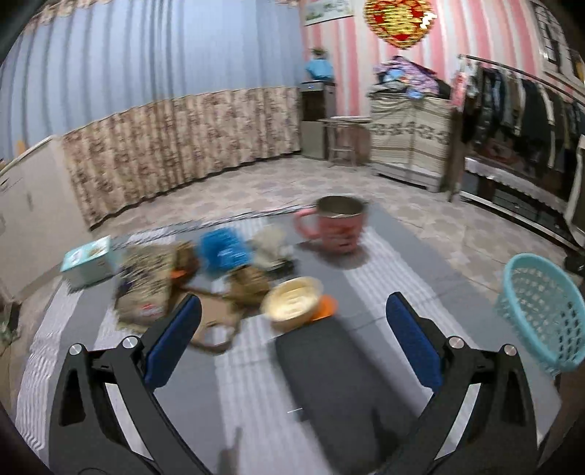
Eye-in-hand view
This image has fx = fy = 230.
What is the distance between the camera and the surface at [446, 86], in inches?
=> ~55.8 inches
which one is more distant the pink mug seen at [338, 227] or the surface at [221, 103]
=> The surface at [221, 103]
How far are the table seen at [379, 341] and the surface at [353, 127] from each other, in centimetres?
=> ~259.9 centimetres
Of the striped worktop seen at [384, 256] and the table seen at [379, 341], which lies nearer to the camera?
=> The table
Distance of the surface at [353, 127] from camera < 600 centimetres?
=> Yep
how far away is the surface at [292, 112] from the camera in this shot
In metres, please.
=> ~2.702 metres
